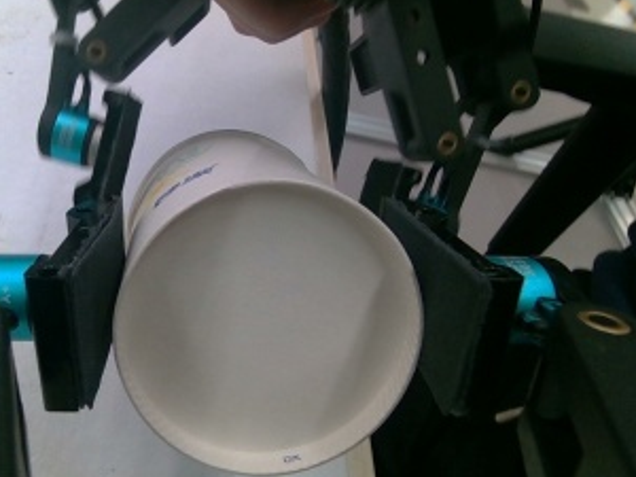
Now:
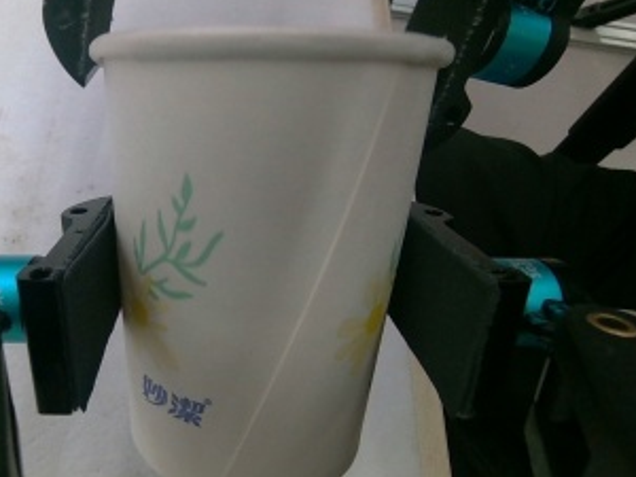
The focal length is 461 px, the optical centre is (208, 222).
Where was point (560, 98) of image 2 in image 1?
[490, 214]
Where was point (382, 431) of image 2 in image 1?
out of view
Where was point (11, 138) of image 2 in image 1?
[7, 240]
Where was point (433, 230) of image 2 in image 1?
on the gripper
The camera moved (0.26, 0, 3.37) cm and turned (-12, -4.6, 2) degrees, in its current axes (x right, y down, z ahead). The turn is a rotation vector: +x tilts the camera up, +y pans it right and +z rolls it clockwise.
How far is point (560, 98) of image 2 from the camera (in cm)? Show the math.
In image 1: (490, 214)
Lens distortion: small
Corrected for the turn = (490, 214) rotated by (12, 4.6, -2) degrees = (551, 101)
Disparity in x = 551 - 560 = -9 px, too small to triangulate
Estimated depth ≈ 93.7 cm
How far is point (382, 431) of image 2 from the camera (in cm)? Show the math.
In image 1: out of view, so can't triangulate
Estimated depth ≈ 14.8 cm
